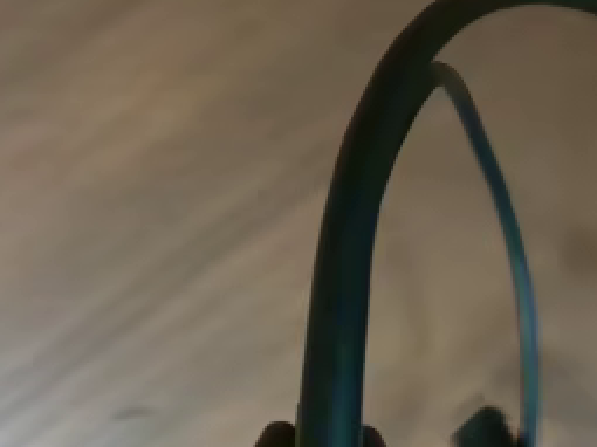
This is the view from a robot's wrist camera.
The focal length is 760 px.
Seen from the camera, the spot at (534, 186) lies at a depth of 0.30 metres.
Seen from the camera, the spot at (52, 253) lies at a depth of 0.32 metres.
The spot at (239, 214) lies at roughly 0.32 metres from the camera.
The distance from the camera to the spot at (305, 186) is 0.31 metres.
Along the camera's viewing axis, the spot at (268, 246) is 0.31 metres out.
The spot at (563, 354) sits 0.29 metres from the camera.
